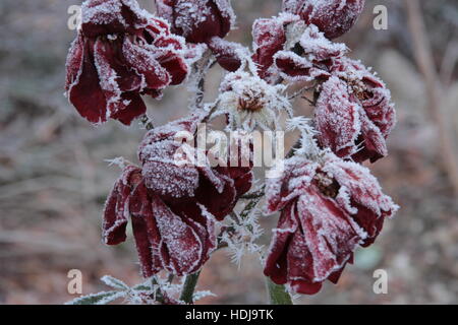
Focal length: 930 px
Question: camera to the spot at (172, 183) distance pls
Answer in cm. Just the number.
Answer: 32.8

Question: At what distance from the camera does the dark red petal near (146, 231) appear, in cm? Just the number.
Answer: 33.6

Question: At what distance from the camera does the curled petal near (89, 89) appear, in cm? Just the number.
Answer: 34.3

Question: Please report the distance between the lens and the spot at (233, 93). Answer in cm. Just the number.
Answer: 33.6

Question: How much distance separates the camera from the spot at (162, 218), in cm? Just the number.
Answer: 33.2

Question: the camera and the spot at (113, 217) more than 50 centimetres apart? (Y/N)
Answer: N

